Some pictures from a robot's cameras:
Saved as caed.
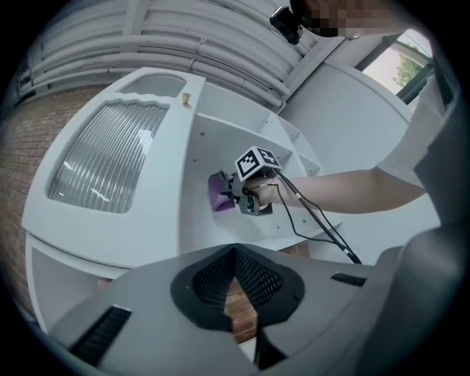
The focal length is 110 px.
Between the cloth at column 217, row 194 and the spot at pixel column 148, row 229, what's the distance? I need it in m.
0.261 m
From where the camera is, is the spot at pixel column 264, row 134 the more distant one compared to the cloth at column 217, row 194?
Yes
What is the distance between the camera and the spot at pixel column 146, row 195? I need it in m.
0.115 m
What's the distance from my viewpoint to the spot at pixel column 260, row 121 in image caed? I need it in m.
0.594 m
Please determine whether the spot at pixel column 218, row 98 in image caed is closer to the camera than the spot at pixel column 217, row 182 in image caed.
No
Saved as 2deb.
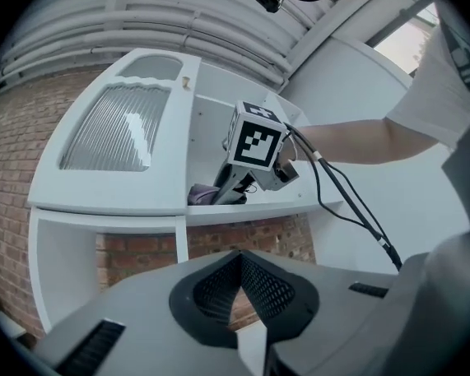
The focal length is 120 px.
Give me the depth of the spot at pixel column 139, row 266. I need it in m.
0.331 m
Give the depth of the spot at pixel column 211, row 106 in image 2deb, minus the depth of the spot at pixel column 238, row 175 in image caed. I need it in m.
0.074 m
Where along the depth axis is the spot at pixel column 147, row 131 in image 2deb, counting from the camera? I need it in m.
0.193 m
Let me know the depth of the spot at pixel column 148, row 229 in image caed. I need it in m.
0.102 m
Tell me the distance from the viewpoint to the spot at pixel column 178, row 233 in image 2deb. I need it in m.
0.170 m
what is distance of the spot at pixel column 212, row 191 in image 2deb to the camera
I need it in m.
0.240 m
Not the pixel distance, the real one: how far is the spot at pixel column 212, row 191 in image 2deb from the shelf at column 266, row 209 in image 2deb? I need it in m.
0.122 m
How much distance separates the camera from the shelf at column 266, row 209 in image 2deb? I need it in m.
0.262 m
